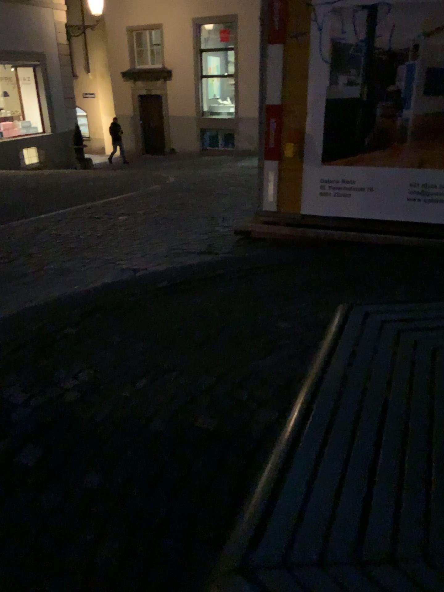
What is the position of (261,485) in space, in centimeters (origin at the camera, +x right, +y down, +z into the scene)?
(10, 48, 118)

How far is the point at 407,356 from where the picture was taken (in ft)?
5.86

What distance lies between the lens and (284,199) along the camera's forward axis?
4957 mm

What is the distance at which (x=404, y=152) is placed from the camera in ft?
14.0

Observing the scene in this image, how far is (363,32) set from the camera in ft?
13.4

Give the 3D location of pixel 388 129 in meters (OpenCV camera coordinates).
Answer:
(1.48, -1.41, 4.28)

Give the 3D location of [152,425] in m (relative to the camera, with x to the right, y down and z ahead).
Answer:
(-0.29, 0.57, 2.05)

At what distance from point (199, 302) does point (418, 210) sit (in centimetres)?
235

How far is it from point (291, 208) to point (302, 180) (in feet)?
1.06

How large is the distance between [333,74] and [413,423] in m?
3.68

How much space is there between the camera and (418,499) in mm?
1187

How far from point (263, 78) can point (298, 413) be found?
3.85 meters

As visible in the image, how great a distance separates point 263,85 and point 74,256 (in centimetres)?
243

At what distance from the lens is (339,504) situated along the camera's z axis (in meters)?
1.19

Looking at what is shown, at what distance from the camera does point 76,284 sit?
4023mm

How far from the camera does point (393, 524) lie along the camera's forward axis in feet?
3.62

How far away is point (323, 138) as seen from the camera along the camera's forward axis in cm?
450
